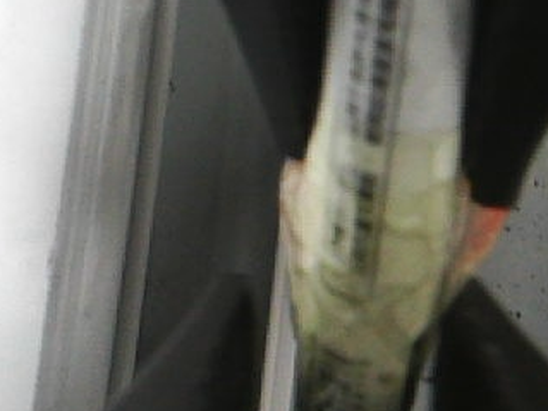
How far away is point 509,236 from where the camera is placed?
3.333ft

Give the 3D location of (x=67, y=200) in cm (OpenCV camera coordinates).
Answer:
(-5.7, -0.2, 24.2)

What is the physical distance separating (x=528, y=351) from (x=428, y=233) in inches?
0.80

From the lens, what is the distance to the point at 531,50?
2.54 inches

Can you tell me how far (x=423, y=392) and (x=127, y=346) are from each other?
0.503ft

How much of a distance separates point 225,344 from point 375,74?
37 mm

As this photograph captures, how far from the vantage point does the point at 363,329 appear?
0.301 feet

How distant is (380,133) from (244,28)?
0.051ft

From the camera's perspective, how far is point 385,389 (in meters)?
0.099

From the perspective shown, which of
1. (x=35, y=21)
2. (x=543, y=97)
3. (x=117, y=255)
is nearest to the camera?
(x=543, y=97)

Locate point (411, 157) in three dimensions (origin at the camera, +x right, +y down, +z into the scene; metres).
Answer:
(0.012, -0.004, 0.076)

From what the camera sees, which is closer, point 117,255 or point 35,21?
point 35,21

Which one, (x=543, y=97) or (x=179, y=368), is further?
(x=179, y=368)

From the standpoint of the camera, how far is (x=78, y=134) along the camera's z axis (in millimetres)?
241

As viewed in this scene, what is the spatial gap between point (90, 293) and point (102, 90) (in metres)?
0.056

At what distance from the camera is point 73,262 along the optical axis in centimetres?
24.5

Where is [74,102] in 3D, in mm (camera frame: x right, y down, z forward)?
(-55, -29, 240)

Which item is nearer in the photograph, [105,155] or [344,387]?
[344,387]

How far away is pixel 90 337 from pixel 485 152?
190mm

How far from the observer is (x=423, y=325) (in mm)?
93

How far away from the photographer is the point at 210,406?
3.34 inches

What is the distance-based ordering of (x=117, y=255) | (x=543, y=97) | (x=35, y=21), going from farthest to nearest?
(x=117, y=255) > (x=35, y=21) > (x=543, y=97)

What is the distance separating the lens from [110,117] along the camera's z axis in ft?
0.797
